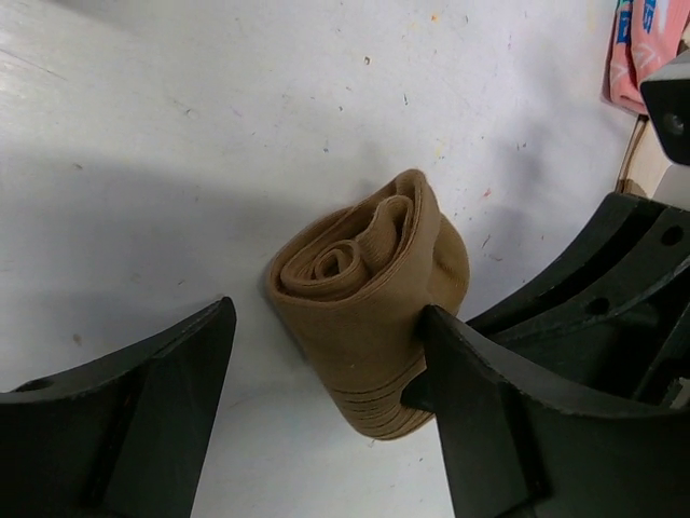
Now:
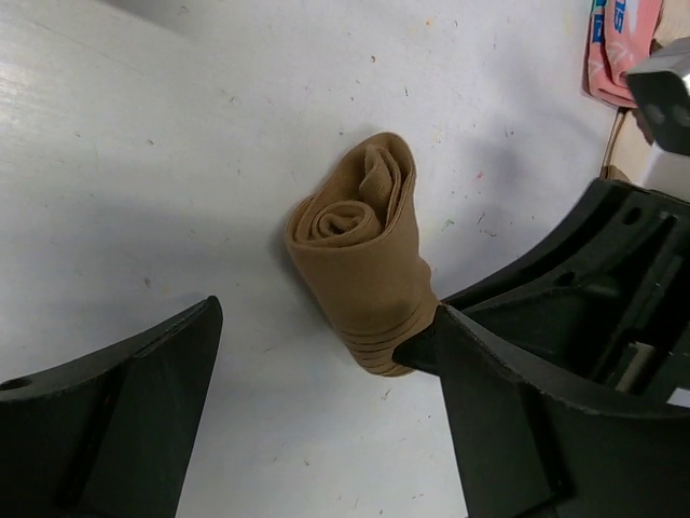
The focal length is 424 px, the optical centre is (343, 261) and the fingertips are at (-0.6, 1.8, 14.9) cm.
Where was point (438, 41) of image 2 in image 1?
[445, 39]
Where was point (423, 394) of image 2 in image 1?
[414, 437]
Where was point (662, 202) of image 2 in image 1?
out of view
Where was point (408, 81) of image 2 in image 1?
[408, 87]
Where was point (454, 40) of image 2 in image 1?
[464, 38]
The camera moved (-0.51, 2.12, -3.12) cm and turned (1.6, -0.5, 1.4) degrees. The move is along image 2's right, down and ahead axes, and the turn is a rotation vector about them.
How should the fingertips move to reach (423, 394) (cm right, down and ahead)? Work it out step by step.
Same point in image 1: (414, 437)
Lens distortion: small
With the camera's turn undone = (414, 437) rotated by (-1.6, 0.5, -1.4) degrees = (423, 449)
Disparity in y = 449 − 394 = 55 px
Pixels from centre = 449 − 261 = 188 px
Depth = (focal length × move down − pixels from centre × move ahead) ÷ disparity = (424 × 2.12 − 188 × (-3.12)) ÷ 55 = (898.88 − (-586.56)) ÷ 55 = 1485.44 ÷ 55 = 27.0 cm
Right of the camera = (x − centre x) × depth ÷ focal length = (423 − 343) × 27.0 ÷ 424 = 5.1 cm
Down from the camera = (y − centre y) × depth ÷ focal length = (394 − 261) × 27.0 ÷ 424 = 8.5 cm
Offset = (right, down, depth) − fingertips = (5.1, 8.5, 27.0) − (-0.6, 1.8, 14.9) = (5.7, 6.7, 12.1) cm
Between the fingers? no
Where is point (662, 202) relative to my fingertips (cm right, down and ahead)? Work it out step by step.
Same point in image 1: out of view, so can't triangulate
Estimated depth ≈ 14.8 cm
Right of the camera ≈ 11.3 cm
Down from the camera ≈ -2.1 cm
Offset = (right, down, depth) − fingertips = (11.3, -2.1, 14.8) − (-0.6, 1.8, 14.9) = (11.9, -3.9, -0.1) cm
Between the fingers? no
